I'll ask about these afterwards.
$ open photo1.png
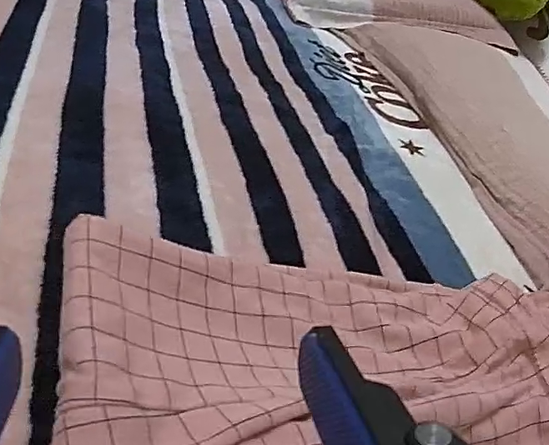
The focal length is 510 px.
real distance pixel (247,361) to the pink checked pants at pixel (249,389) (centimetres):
2
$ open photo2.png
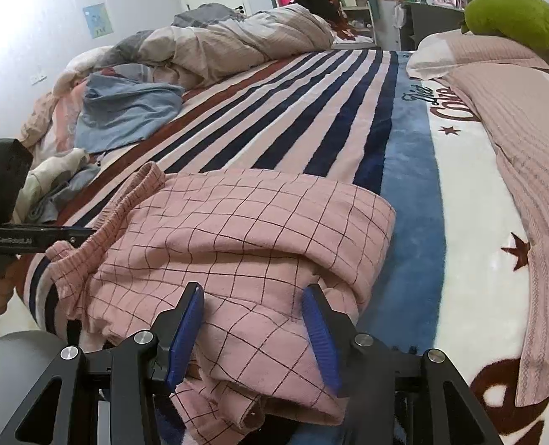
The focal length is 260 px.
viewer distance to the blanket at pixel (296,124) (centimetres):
40
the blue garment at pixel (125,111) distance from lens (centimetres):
53
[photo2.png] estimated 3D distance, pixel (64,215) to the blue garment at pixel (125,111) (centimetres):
34
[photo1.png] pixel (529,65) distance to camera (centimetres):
91
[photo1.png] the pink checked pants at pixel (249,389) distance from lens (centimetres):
21
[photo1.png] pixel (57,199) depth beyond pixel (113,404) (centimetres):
11
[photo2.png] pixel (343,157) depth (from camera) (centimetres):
30
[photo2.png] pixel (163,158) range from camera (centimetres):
39
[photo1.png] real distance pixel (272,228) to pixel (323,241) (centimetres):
4
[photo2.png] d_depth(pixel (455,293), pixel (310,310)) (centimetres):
5
